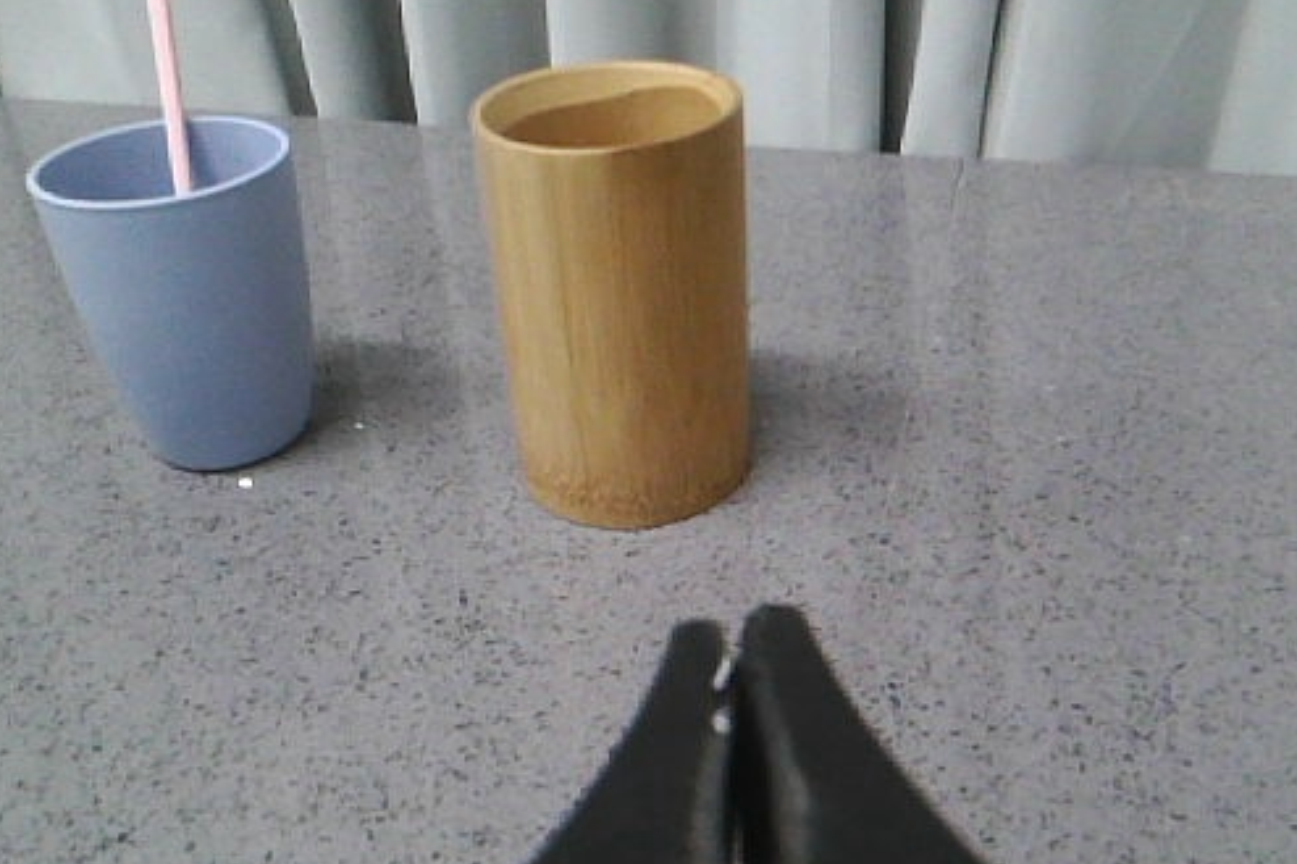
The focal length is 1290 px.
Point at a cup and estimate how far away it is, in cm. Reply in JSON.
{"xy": [187, 284], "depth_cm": 39.9}
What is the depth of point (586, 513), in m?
0.410
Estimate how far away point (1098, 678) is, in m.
0.350
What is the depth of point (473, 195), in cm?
65.8
